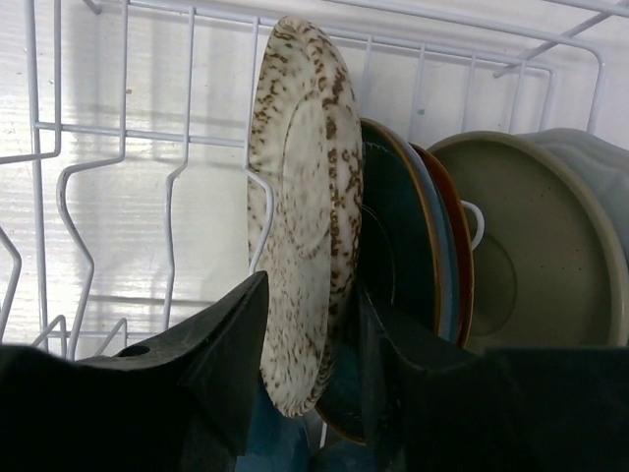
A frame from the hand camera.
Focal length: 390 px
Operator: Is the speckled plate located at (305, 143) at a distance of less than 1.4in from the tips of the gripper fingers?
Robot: no
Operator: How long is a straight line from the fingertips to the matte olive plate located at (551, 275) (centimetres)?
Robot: 9.5cm
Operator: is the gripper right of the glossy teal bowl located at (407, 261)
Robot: no
